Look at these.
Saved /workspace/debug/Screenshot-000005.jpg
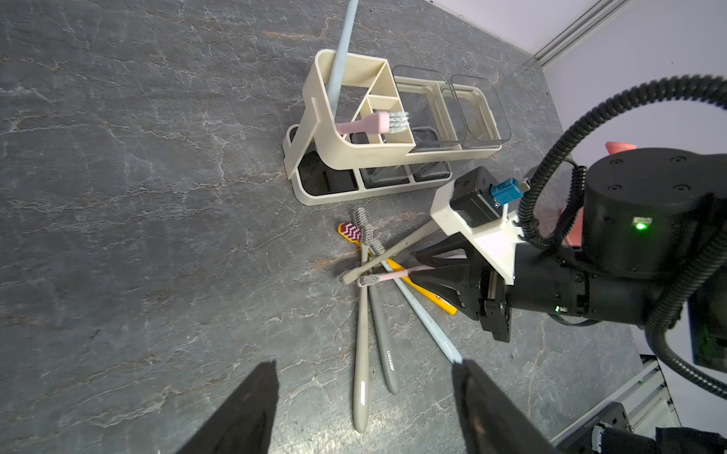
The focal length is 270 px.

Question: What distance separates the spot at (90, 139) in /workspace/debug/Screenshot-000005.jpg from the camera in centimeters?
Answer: Along the camera's viewing axis, the spot at (90, 139) in /workspace/debug/Screenshot-000005.jpg is 21.3 centimeters out.

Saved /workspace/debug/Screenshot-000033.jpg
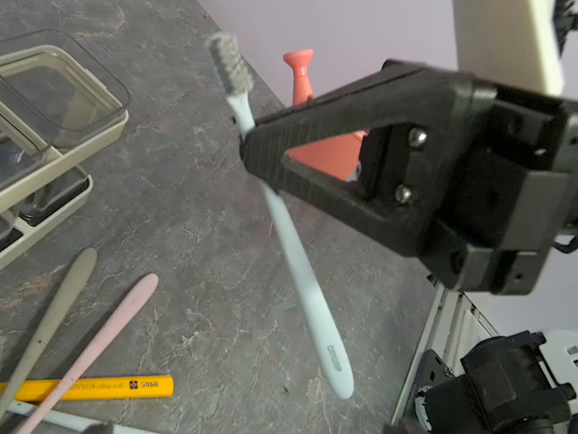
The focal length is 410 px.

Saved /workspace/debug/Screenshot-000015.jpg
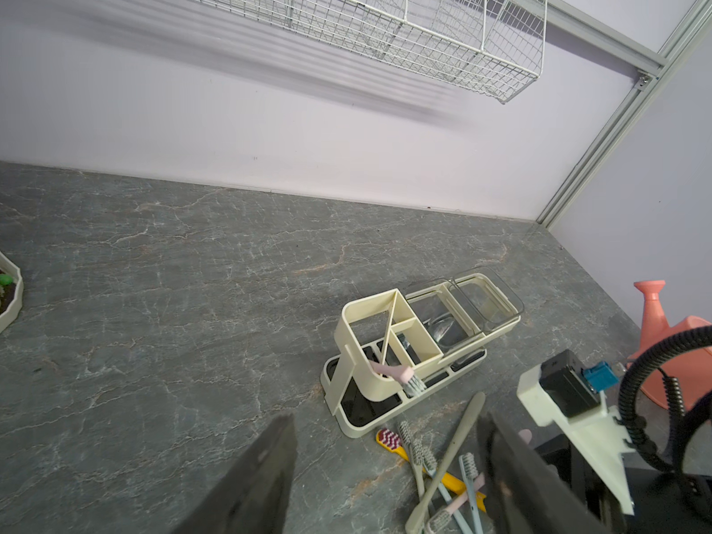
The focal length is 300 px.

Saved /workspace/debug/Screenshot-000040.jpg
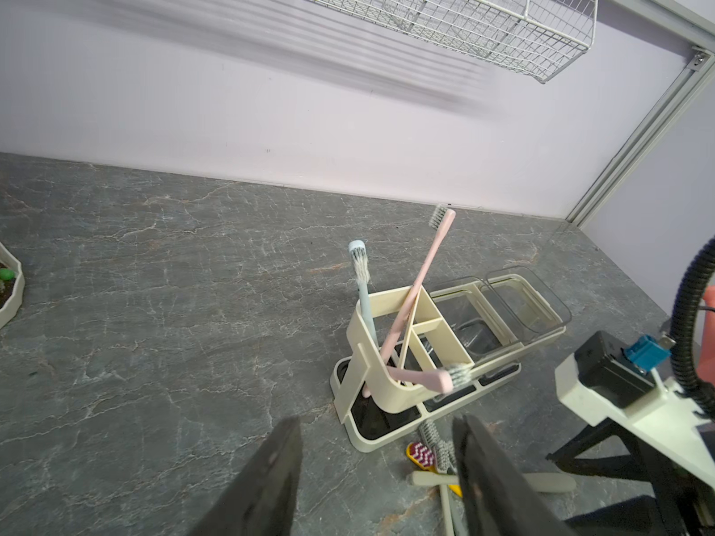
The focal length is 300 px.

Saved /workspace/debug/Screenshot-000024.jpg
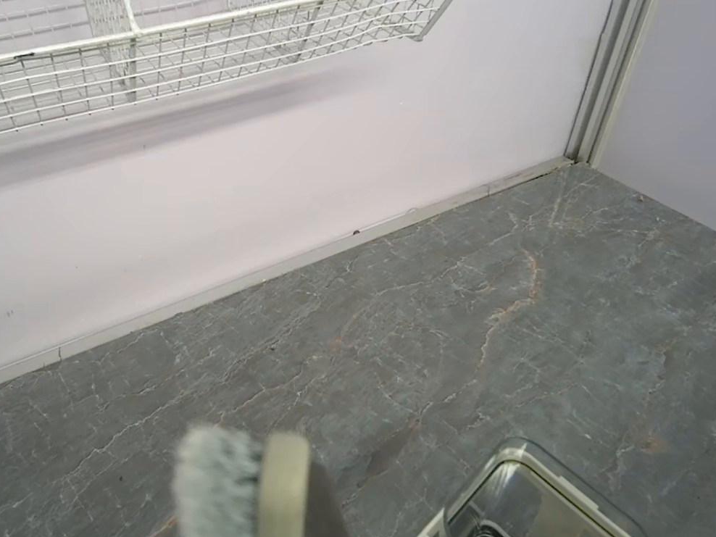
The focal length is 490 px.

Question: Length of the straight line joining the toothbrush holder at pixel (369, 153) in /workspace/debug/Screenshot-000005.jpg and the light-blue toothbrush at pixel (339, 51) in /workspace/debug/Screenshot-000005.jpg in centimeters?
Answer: The actual distance between the toothbrush holder at pixel (369, 153) in /workspace/debug/Screenshot-000005.jpg and the light-blue toothbrush at pixel (339, 51) in /workspace/debug/Screenshot-000005.jpg is close to 7.6 centimeters.

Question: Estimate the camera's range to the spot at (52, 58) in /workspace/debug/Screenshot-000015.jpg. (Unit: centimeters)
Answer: The scene depth at the spot at (52, 58) in /workspace/debug/Screenshot-000015.jpg is 42.4 centimeters.

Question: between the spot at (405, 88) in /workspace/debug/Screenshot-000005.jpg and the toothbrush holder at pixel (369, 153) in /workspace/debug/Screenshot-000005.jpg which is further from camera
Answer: Of the spot at (405, 88) in /workspace/debug/Screenshot-000005.jpg and the toothbrush holder at pixel (369, 153) in /workspace/debug/Screenshot-000005.jpg, the one farther from the camera is the spot at (405, 88) in /workspace/debug/Screenshot-000005.jpg.

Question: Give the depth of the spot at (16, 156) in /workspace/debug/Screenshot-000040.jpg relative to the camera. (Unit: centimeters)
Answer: The z-distance from the camera to the spot at (16, 156) in /workspace/debug/Screenshot-000040.jpg is 42.5 centimeters.

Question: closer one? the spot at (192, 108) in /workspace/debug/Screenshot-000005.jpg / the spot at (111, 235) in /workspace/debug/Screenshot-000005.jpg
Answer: In the depth comparison of the spot at (192, 108) in /workspace/debug/Screenshot-000005.jpg and the spot at (111, 235) in /workspace/debug/Screenshot-000005.jpg, the closer one is the spot at (111, 235) in /workspace/debug/Screenshot-000005.jpg.

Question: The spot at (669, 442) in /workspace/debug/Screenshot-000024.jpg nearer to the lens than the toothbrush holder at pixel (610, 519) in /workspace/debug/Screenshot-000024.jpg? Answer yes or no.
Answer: no

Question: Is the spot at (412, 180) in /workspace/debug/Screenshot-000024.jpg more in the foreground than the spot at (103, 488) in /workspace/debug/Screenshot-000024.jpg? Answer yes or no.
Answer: no

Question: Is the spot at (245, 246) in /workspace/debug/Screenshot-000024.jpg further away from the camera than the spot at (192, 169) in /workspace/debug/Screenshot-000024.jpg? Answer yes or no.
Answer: yes

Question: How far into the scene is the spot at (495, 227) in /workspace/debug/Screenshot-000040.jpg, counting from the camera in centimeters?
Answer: The camera is separated from the spot at (495, 227) in /workspace/debug/Screenshot-000040.jpg by 62.0 centimeters.

